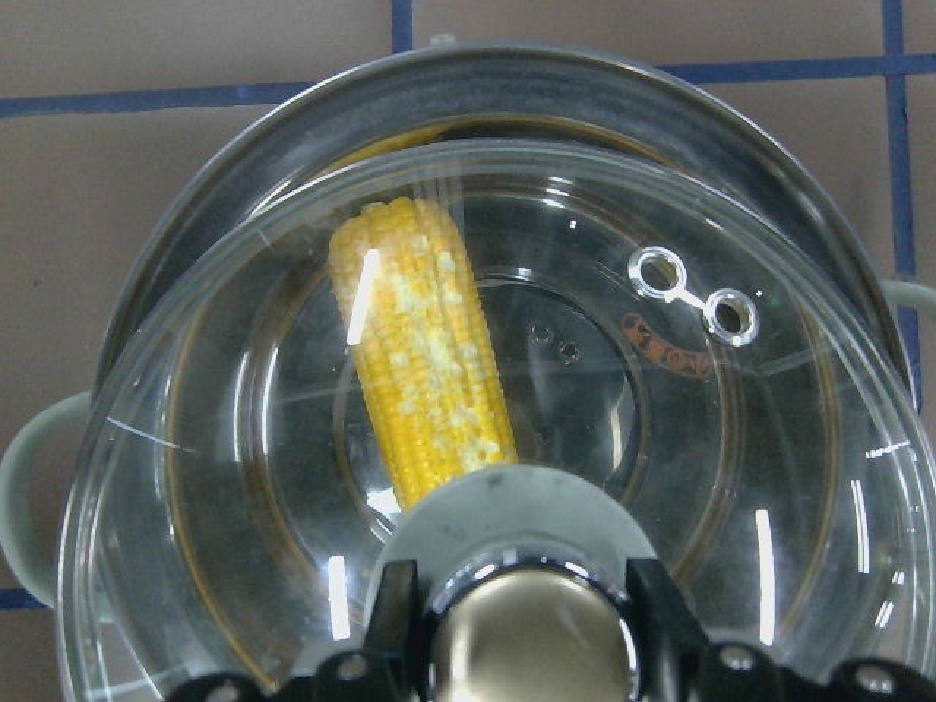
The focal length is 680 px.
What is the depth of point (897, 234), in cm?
33.1
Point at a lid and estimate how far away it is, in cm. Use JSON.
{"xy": [667, 357], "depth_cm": 25.6}
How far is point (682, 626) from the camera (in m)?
0.123
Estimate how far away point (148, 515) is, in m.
0.196
